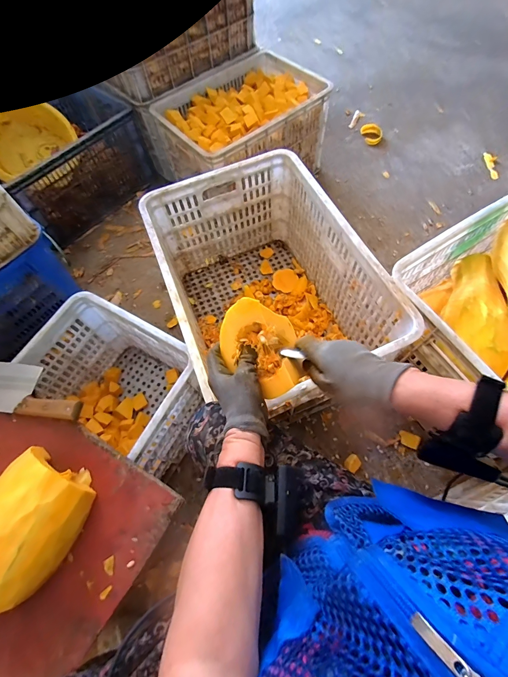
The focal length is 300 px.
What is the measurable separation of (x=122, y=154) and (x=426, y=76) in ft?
4.41

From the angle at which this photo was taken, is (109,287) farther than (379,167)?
No

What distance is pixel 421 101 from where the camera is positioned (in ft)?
4.40

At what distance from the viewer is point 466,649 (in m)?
0.15

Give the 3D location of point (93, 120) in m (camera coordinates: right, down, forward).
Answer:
(-0.599, -0.811, 1.126)

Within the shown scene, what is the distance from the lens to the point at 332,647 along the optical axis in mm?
196

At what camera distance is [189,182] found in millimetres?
746

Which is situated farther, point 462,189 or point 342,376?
point 462,189

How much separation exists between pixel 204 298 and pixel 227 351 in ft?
1.83

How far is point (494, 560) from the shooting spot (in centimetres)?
18.8

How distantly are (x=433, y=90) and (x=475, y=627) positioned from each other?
181.0 centimetres

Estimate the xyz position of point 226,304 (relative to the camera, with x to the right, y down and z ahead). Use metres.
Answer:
(-0.085, -0.104, 0.930)

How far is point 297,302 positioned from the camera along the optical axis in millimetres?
890

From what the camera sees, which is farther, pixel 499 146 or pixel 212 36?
pixel 499 146

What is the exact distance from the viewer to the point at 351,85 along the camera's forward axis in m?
1.37

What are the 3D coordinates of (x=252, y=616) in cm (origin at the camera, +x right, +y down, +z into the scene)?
(-0.2, 22.6, 24.5)

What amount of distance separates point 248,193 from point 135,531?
2.641ft

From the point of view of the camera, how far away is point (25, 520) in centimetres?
40.0

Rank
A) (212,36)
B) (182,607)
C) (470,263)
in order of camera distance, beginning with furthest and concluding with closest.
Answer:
(212,36), (470,263), (182,607)

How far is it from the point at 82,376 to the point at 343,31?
211.1cm

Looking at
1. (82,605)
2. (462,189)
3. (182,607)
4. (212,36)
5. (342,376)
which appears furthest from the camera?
(462,189)

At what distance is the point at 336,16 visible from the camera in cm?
166.3

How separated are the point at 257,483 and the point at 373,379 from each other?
0.17m
